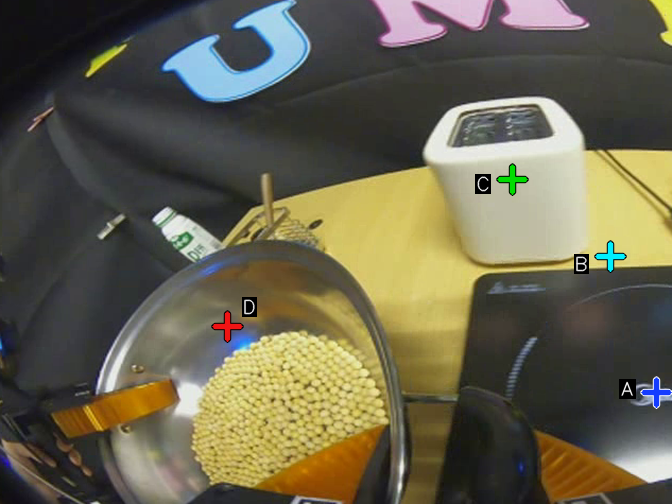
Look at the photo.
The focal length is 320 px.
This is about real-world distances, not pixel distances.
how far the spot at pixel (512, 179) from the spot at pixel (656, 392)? 7.6 inches.
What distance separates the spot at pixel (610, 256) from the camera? 8.4 inches.
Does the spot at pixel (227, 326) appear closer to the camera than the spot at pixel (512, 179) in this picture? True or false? False.
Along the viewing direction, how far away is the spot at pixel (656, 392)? 3.7 inches.
